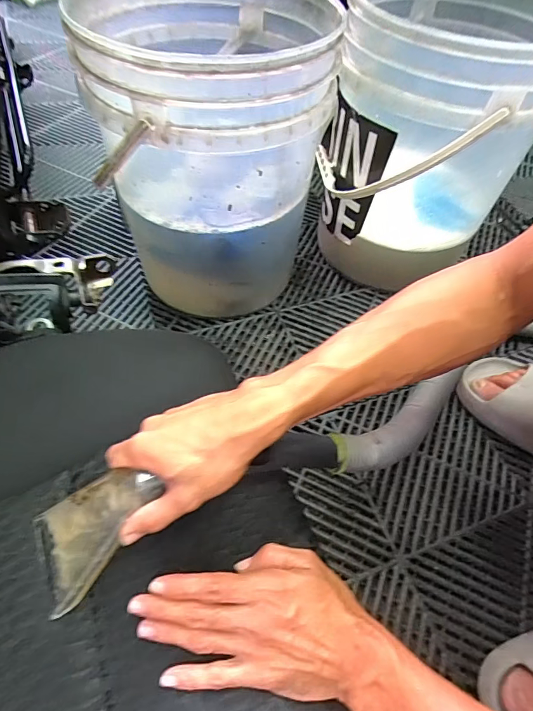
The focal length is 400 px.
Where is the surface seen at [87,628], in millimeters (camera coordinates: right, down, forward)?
(-150, 229, 342)

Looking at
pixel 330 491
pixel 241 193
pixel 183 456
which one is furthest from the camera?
pixel 330 491

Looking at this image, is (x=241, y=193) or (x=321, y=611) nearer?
(x=321, y=611)

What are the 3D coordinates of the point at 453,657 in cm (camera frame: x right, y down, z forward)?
(19.5, 31.5, 42.7)

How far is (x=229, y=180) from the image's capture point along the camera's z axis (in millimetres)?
447

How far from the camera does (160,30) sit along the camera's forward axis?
0.537 metres

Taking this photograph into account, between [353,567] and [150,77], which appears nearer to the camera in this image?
[150,77]

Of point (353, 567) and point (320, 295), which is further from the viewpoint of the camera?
point (320, 295)

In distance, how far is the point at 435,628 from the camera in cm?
44.0

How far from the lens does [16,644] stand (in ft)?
1.098

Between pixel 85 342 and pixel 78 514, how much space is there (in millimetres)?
185

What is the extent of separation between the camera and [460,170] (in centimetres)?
50.1

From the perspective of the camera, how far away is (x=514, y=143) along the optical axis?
1.628ft

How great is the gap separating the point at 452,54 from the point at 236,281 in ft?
1.165

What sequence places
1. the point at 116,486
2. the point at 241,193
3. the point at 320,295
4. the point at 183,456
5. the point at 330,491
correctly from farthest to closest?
the point at 320,295 → the point at 330,491 → the point at 241,193 → the point at 116,486 → the point at 183,456

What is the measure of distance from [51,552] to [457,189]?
628 millimetres

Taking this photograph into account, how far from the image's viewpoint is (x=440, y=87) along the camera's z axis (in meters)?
0.436

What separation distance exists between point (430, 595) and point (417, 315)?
336 millimetres

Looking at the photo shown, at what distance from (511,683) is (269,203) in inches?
22.19

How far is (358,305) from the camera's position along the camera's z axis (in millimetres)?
697

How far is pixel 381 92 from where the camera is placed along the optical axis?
0.474m

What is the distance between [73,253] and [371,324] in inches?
23.26

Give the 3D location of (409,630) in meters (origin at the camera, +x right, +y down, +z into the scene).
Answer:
(0.154, 0.296, 0.440)
